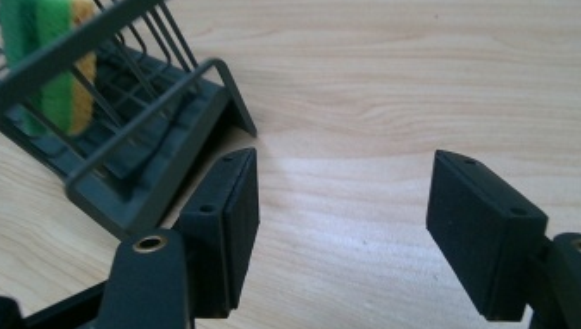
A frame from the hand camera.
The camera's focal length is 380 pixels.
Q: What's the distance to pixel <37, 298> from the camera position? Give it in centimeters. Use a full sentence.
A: The camera is separated from pixel <37, 298> by 20.3 cm.
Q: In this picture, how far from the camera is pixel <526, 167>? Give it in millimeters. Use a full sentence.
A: In this image, the depth of pixel <526, 167> is roughly 172 mm.
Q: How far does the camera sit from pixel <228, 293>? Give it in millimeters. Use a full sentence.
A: Pixel <228, 293> has a depth from the camera of 77 mm.
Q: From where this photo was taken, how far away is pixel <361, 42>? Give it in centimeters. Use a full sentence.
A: Along the camera's viewing axis, pixel <361, 42> is 26.3 cm out.
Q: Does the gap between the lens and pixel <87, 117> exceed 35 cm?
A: No
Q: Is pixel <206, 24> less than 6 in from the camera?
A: No
